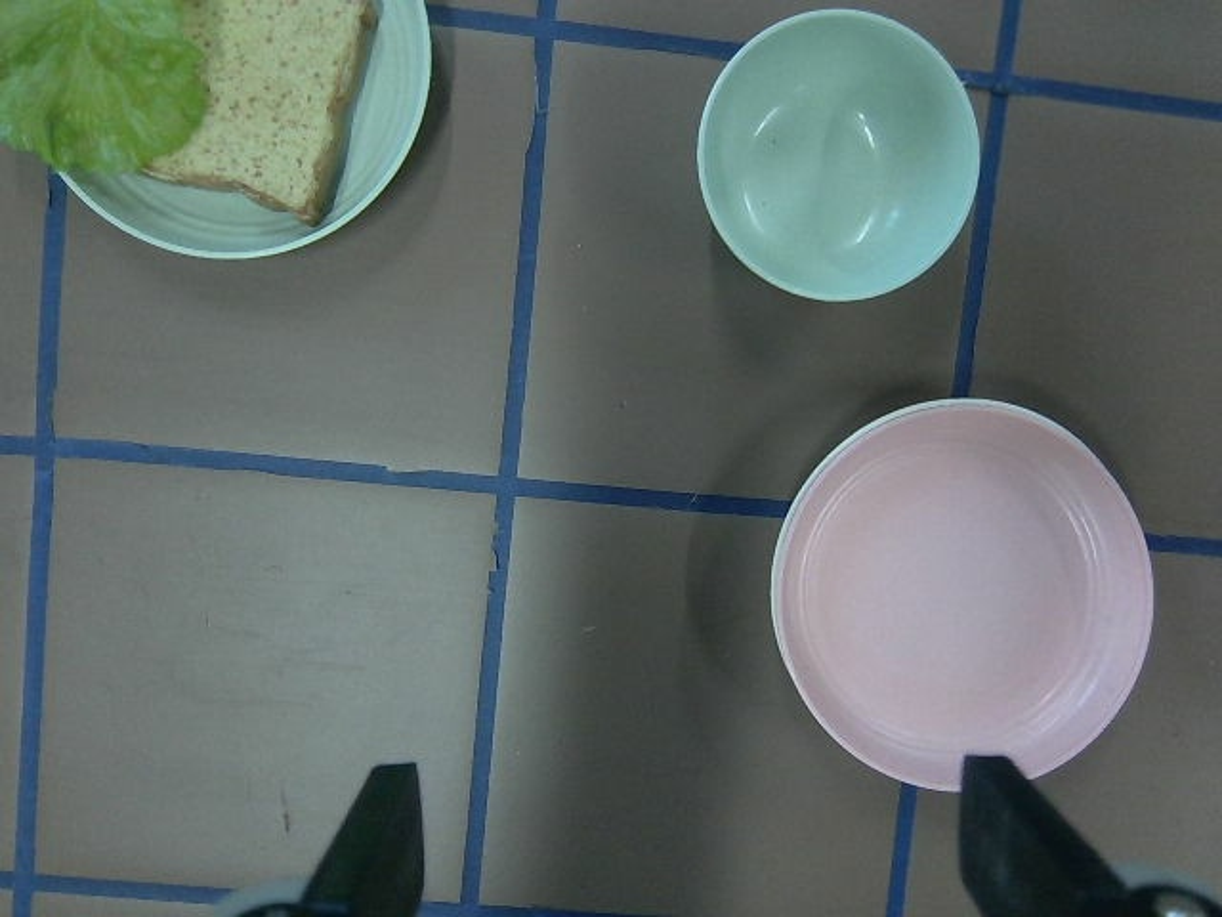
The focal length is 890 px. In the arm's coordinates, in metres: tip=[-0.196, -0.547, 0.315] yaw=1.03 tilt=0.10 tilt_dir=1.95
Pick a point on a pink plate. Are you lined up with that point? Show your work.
Pink plate: at (965, 595)
Spot straight below the gripper: (607, 550)
Offset right in the image ≈ 0.198 m
Offset up in the image ≈ -0.030 m
Image right, in the arm's axes = (cos(yaw), sin(yaw)) = (cos(1.03), sin(1.03)) = (0.515, 0.857)
Image up, in the arm's axes = (-sin(yaw), cos(yaw)) = (-0.857, 0.515)
Move = offset right * image right + offset up * image up = 0.198 * (0.515, 0.857) + (-0.030) * (-0.857, 0.515) = (0.128, 0.154) m
New position = tip + move = (-0.196, -0.547) + (0.128, 0.154) = (-0.068, -0.393) m
Distance to move = sqrt(0.128^2 + 0.154^2) = 0.200 m
Lined up (within 0.02 m)? 0.200 >= 0.02, so no
